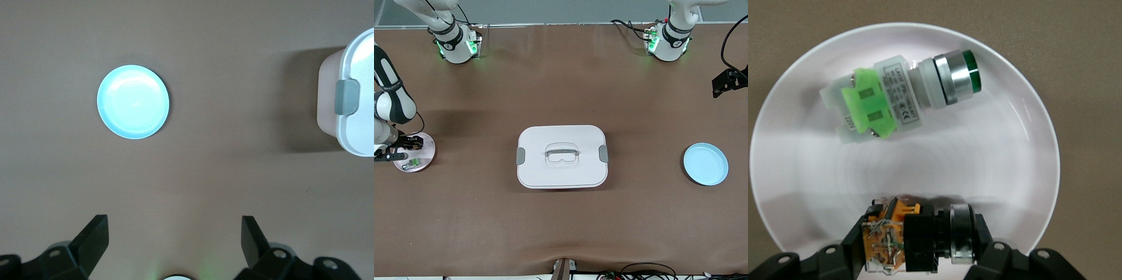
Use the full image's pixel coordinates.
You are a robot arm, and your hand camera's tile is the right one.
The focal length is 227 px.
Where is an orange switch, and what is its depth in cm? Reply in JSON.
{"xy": [914, 239], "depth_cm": 12.5}
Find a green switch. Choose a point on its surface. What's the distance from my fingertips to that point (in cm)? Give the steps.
Where the fingertips would meet: at (921, 223), depth ≈ 16.4 cm
Green switch: at (903, 96), depth ≈ 11.1 cm
Forward = object depth - fingertip depth = 11.1 - 16.4 = -5.3 cm
Right of the fingertips ≈ -0.6 cm
Down from the fingertips ≈ -8.2 cm
Total distance = sqrt(forward^2 + right^2 + down^2) = sqrt((-5.3)^2 + (-0.6)^2 + (-8.2)^2) = 9.8 cm
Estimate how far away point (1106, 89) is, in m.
0.143
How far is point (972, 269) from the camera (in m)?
0.088
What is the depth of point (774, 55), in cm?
13.4
